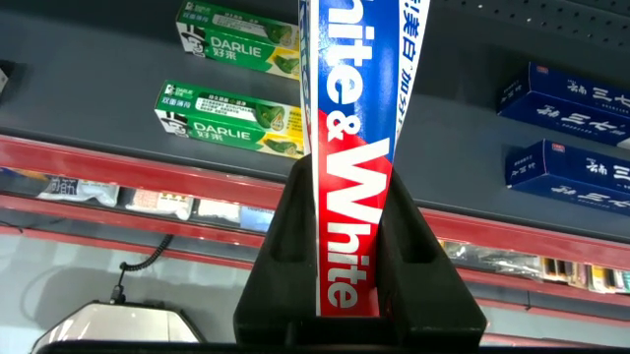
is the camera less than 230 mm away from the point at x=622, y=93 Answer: No.
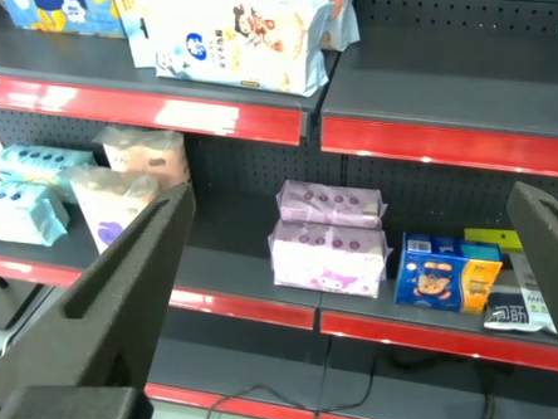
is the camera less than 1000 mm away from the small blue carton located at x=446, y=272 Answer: Yes.
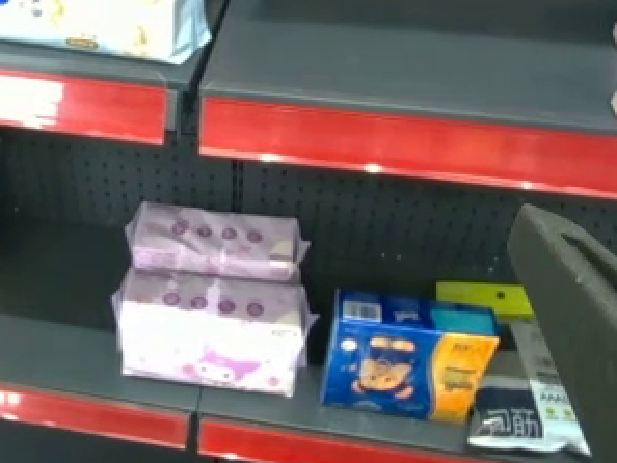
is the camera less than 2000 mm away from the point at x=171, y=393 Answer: Yes.
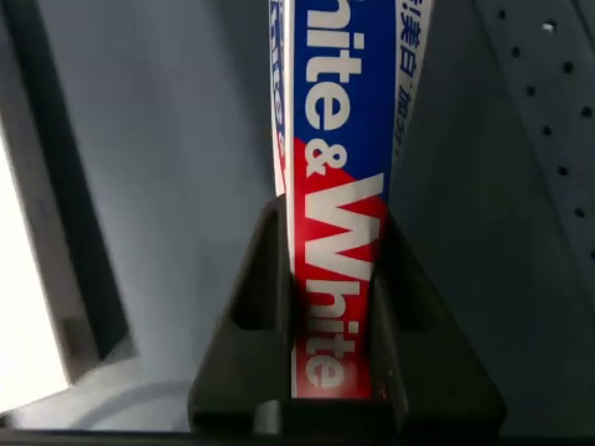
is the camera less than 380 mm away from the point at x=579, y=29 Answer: Yes.
